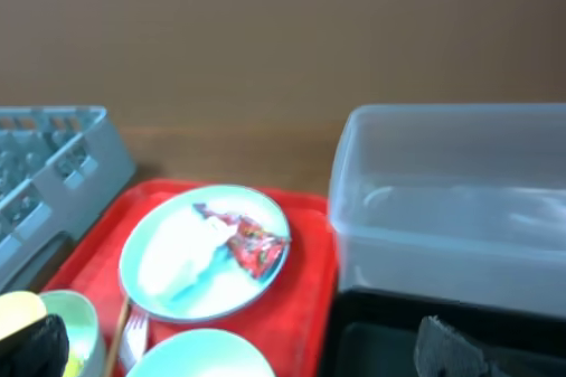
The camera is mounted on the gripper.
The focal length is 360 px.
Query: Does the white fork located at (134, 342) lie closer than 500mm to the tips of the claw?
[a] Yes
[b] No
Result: a
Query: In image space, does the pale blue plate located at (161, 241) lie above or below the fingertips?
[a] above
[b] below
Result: a
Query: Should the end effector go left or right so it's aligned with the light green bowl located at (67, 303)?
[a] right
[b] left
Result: b
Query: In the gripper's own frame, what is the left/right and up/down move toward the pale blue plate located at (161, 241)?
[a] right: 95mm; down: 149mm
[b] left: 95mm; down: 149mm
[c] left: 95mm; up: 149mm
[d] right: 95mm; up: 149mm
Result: b
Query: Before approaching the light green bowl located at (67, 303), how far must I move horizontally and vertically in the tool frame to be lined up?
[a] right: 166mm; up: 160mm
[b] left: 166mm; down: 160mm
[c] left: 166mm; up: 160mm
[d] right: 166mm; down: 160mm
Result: b
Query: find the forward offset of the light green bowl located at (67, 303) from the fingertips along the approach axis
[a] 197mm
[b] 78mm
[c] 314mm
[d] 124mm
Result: a
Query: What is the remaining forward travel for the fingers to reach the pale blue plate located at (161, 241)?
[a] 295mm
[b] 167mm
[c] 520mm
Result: a
